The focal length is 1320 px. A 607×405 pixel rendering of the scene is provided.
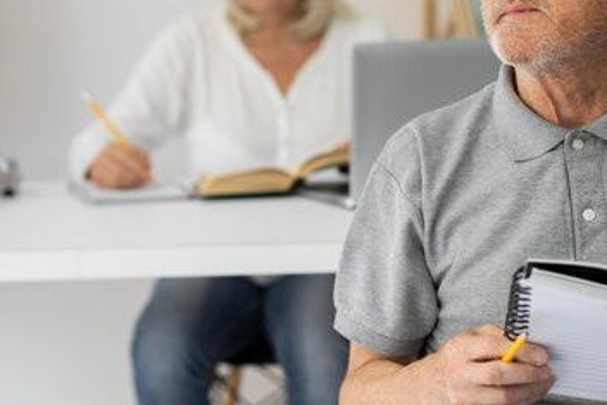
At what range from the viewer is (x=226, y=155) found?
2619 millimetres

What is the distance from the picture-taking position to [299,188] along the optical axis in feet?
7.30

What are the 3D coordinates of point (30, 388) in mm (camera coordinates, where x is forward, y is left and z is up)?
(3329, 680, -463)

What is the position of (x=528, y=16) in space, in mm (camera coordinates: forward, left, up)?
(1279, -220, 182)

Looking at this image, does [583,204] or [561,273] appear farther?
[583,204]

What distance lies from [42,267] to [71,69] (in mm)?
1518

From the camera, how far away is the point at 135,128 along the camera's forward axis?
2.60 m

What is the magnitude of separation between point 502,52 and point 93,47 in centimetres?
209

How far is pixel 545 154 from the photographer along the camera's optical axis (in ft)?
4.30

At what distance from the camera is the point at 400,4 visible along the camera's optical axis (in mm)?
3371

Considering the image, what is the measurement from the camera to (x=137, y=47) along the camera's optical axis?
3.27 m

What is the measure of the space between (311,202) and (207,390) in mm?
398

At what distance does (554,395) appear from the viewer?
4.24ft

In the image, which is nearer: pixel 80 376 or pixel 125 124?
pixel 125 124

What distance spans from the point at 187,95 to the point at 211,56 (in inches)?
3.7

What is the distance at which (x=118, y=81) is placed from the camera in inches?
129

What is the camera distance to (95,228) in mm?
1960

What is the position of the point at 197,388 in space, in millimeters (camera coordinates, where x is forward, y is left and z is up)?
(2275, 181, -318)

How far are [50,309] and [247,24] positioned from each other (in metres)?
1.04

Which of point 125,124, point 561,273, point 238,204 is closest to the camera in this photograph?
point 561,273

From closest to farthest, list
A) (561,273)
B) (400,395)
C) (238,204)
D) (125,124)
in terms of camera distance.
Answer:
(561,273) → (400,395) → (238,204) → (125,124)

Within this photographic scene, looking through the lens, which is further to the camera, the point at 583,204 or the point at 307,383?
the point at 307,383

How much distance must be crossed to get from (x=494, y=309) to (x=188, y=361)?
1.05m
